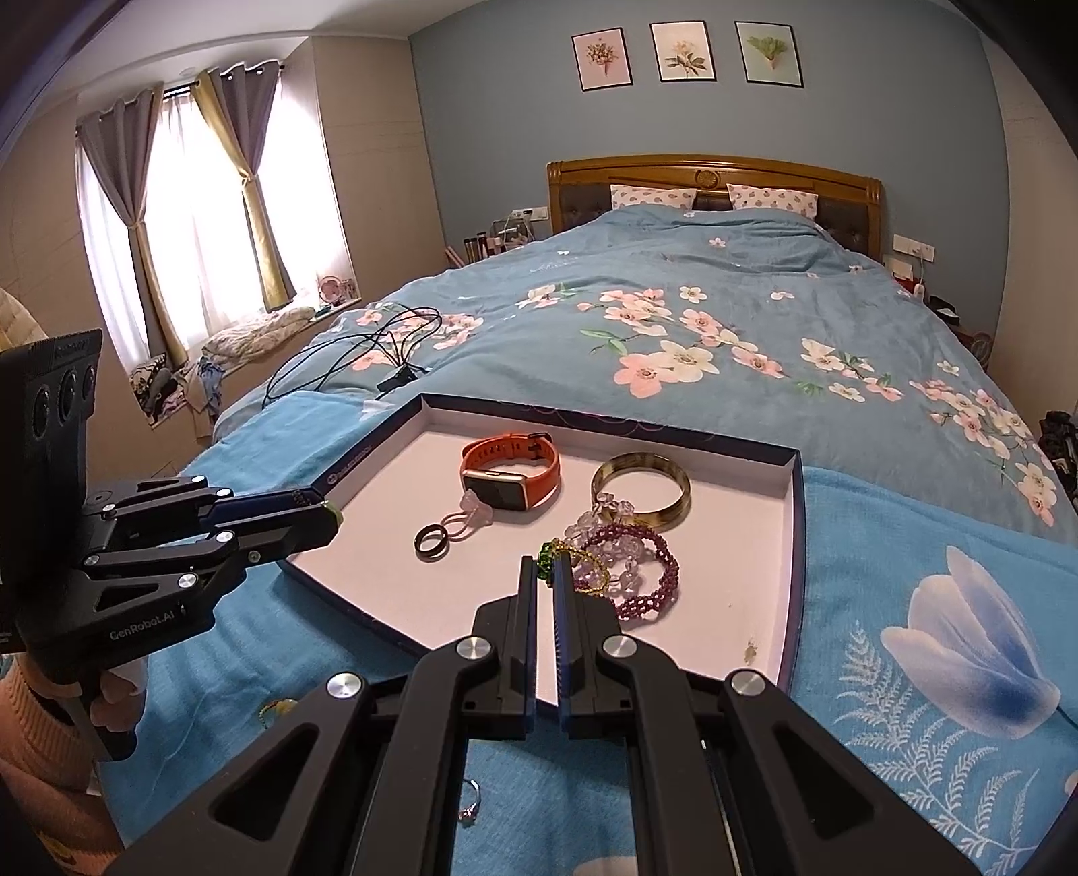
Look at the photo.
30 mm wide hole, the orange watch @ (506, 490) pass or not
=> Nope.
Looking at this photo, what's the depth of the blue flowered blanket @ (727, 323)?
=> 690 mm from the camera.
